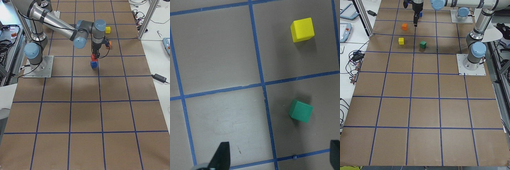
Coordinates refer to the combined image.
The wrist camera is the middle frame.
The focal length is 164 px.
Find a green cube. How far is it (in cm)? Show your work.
Position in the image: (300, 110)
Opposite edges: (290, 107), (311, 114)
Size in the image = √((311 − 290)² + (114 − 107)²) = 22 px
Actual size ≈ 6.3 cm
Depth = focal length × actual size ÷ size in the image = 164 × 6.3 ÷ 22 = 47.0 cm
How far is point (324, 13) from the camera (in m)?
0.487
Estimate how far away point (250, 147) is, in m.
0.498
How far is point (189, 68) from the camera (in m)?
0.474
